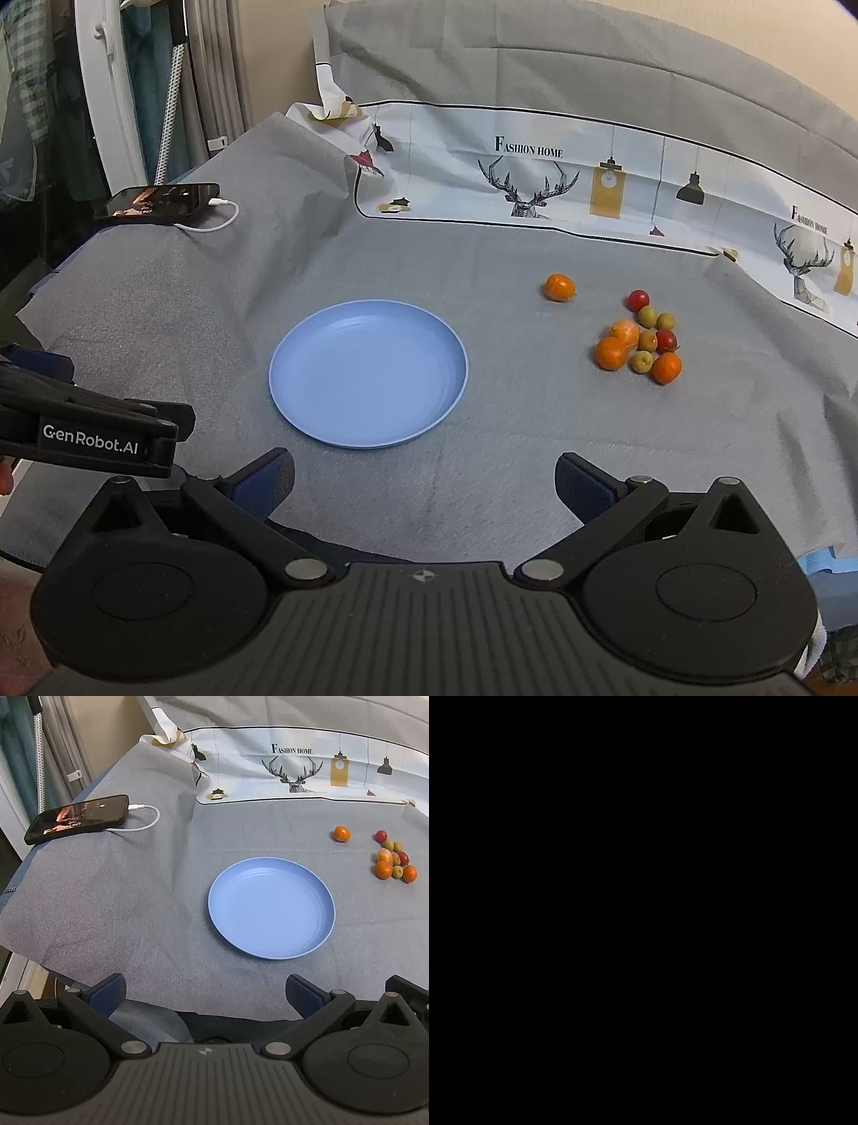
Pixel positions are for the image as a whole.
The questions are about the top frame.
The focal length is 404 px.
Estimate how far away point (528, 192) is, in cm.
69.3
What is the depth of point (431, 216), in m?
0.67
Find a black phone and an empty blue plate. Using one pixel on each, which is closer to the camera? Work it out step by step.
Black phone: at (157, 200), depth ~ 36.3 cm
Empty blue plate: at (368, 373), depth ~ 40.9 cm
Depths: 36.3 < 40.9
Closer to the camera: black phone
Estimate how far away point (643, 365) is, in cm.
41.3
